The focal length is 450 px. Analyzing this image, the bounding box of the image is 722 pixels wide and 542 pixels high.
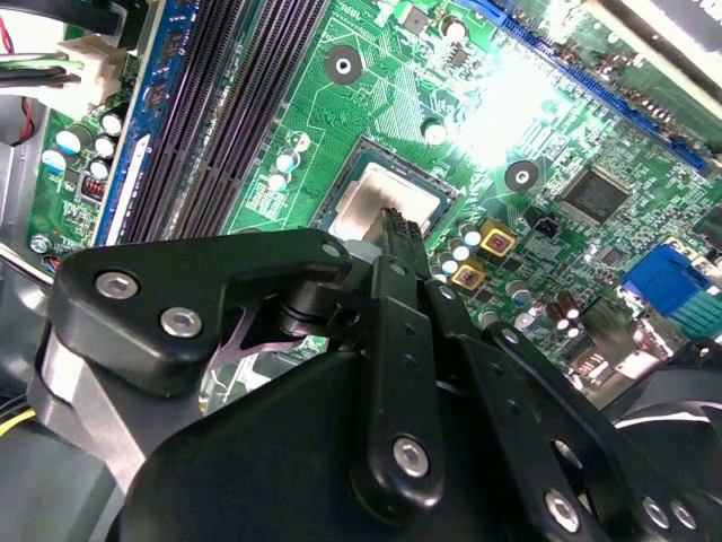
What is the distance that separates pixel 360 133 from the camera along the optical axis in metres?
0.156

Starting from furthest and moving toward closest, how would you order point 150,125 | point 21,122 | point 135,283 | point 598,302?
1. point 598,302
2. point 21,122
3. point 150,125
4. point 135,283

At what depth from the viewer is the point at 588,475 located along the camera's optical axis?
0.309 feet

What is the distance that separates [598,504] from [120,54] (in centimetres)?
17.1

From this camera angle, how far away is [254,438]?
62 millimetres

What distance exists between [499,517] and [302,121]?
130 mm

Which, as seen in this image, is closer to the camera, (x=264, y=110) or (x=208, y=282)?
(x=208, y=282)

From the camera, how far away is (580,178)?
0.162 metres

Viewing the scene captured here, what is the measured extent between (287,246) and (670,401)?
0.132 meters

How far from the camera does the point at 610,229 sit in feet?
0.576

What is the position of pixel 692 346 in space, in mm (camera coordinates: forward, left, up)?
(137, -103, -24)

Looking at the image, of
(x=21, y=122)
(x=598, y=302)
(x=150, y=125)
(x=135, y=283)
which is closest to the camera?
(x=135, y=283)

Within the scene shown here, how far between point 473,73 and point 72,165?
144mm

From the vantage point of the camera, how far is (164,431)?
0.215 feet

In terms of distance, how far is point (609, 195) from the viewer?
0.165 m

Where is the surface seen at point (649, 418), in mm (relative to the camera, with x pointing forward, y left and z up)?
(153, -100, -52)

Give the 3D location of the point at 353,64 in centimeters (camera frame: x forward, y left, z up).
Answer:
(14.3, 0.2, 6.6)

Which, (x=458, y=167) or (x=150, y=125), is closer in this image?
(x=150, y=125)

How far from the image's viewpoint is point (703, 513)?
0.291 ft

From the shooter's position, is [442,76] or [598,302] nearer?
[442,76]

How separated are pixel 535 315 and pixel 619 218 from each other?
53 mm

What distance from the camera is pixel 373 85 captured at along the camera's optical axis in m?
0.147
